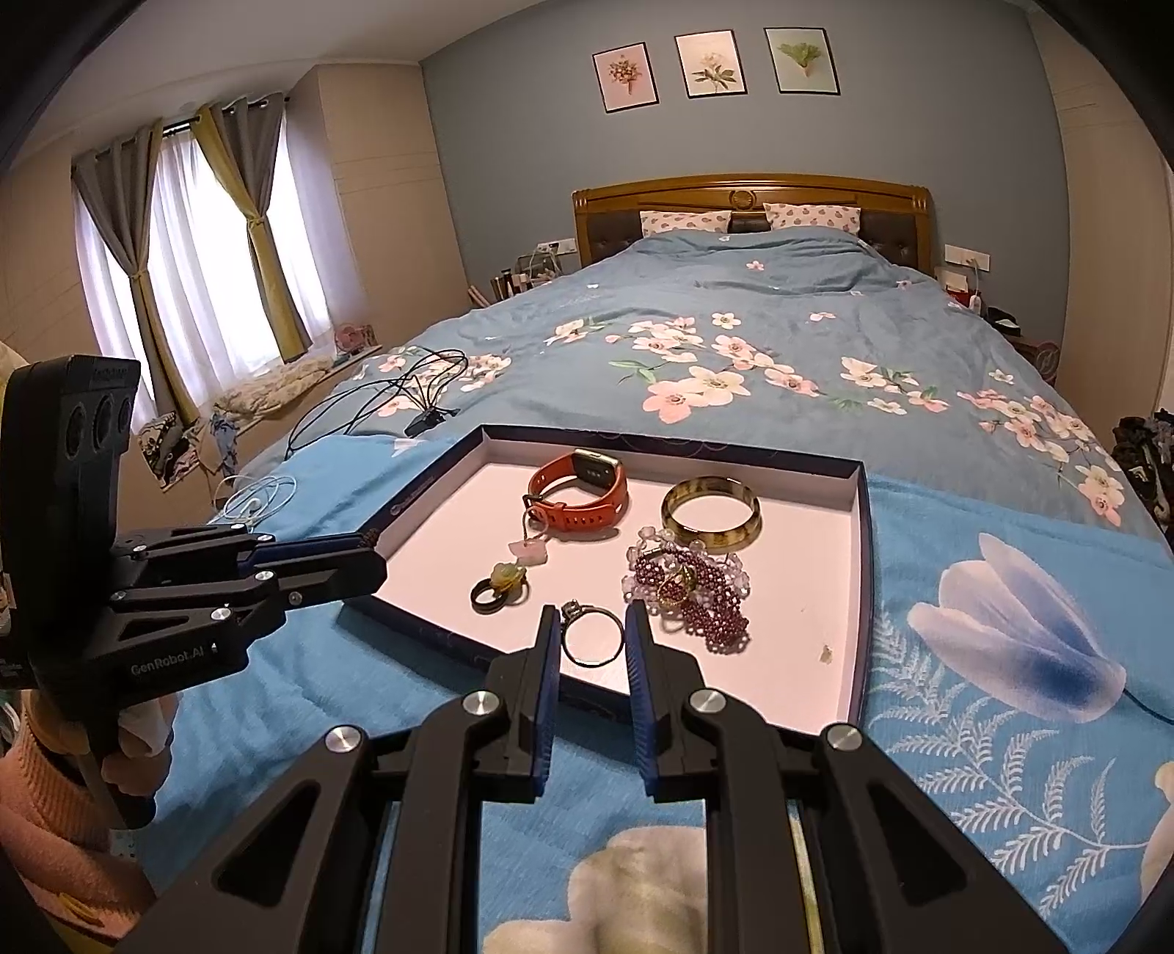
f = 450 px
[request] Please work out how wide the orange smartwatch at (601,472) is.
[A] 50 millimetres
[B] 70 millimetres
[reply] [B]
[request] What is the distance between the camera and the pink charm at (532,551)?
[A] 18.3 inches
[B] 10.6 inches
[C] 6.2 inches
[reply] [B]
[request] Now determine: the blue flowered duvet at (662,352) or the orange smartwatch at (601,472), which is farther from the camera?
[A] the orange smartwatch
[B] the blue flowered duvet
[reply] [B]
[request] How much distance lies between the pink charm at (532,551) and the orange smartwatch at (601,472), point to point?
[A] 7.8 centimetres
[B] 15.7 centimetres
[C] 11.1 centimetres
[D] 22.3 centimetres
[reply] [A]
